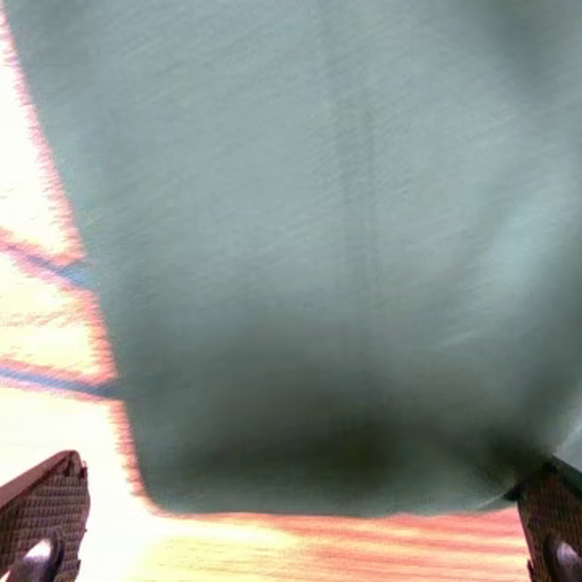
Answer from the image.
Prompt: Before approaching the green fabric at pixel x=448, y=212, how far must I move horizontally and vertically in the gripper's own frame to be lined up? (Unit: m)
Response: right: 0.023m; up: 0.047m

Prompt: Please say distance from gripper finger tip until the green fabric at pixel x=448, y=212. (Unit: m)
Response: approx. 0.053m

